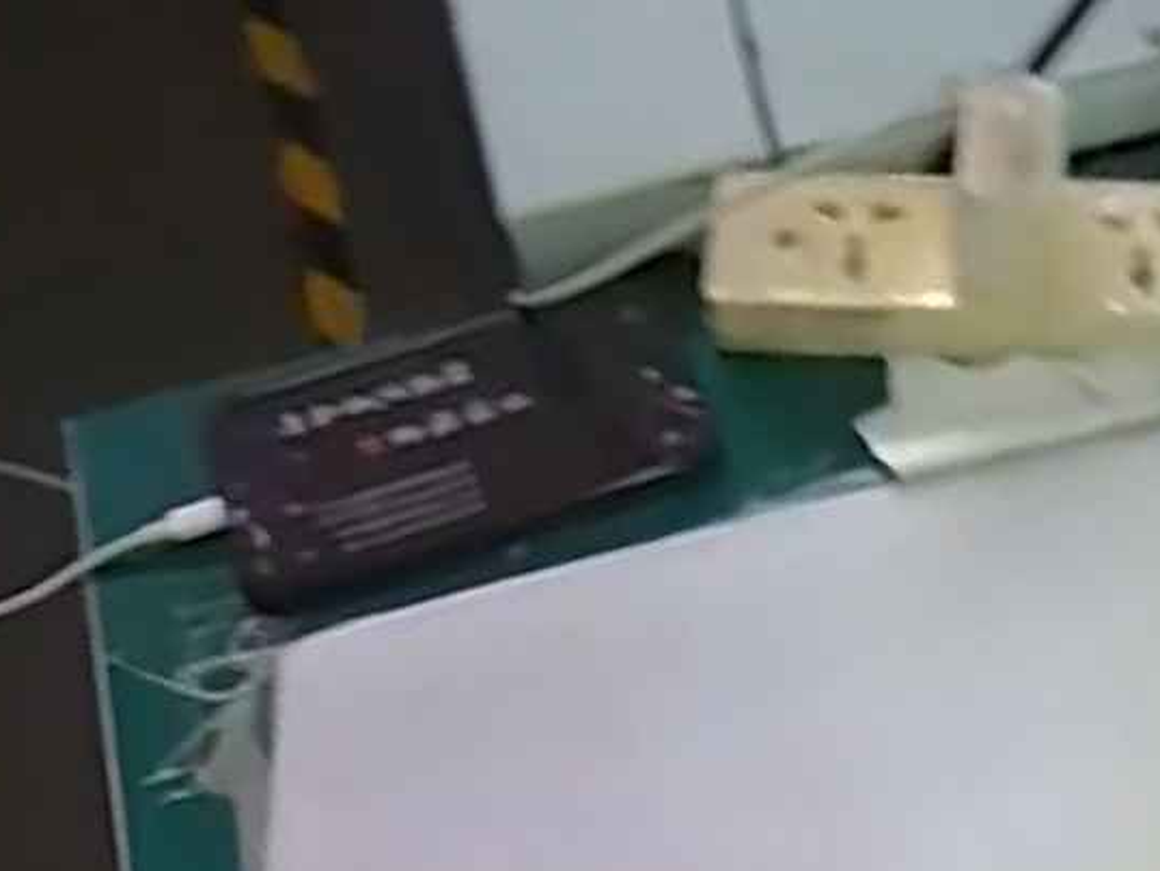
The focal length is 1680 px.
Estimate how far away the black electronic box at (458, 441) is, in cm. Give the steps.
Edges: (229, 528), (689, 377)
Real size ≈ 15.6 cm
Size in the image = √((689 − 229)² + (528 − 377)²) = 484 px
Distance from the camera = focal length × real size / size in the image = 1680 × 15.6 / 484 = 54.1 cm
